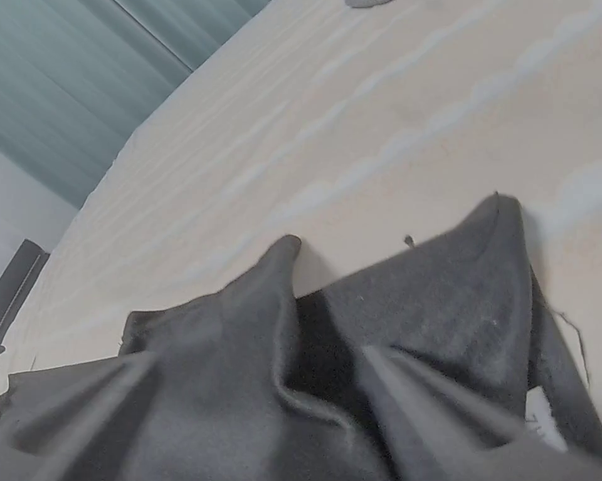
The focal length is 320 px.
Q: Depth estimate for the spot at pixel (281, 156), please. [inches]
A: Estimated at 9.7 in.
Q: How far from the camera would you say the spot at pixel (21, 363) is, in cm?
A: That's 45.5 cm.
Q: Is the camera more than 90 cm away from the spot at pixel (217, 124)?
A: no
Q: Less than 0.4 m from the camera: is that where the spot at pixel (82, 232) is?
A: no
